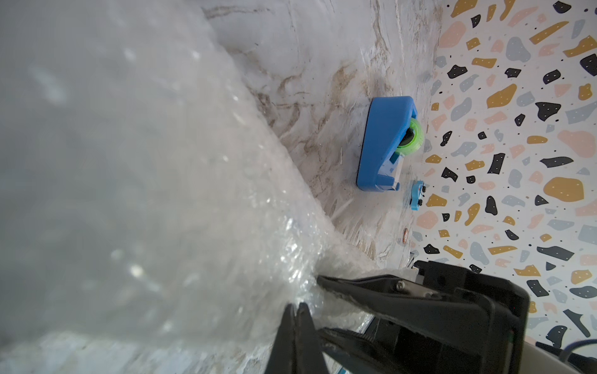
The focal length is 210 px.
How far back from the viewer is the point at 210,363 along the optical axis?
0.145m

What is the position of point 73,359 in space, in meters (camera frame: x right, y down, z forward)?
(-0.100, 0.071, 0.089)

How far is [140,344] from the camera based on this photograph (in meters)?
0.108

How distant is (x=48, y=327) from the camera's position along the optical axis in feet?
0.267

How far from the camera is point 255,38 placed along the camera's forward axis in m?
0.143

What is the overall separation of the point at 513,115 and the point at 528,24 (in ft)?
0.618

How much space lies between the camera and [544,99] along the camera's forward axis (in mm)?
536

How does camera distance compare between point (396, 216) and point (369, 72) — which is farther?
point (396, 216)

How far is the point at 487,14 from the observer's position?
21.80 inches

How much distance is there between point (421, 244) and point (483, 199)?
22.0 centimetres

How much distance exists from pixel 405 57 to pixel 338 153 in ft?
0.880

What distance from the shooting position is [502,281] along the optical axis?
0.375ft

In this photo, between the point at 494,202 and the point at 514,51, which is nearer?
the point at 514,51

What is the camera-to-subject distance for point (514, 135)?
576 mm

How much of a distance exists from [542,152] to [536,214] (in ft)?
0.498

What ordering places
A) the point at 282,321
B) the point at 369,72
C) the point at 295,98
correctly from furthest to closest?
the point at 369,72 → the point at 295,98 → the point at 282,321

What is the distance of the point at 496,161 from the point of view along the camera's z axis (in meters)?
0.604

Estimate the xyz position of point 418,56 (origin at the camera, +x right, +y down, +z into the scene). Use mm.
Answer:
(245, -250, 448)

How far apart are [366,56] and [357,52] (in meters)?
0.028

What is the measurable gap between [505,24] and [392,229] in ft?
1.801

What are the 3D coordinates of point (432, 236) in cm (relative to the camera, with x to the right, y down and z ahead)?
(44.8, 15.6, 71.5)

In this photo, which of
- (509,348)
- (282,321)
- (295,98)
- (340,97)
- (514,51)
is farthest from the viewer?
(514,51)

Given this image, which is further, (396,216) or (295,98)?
(396,216)
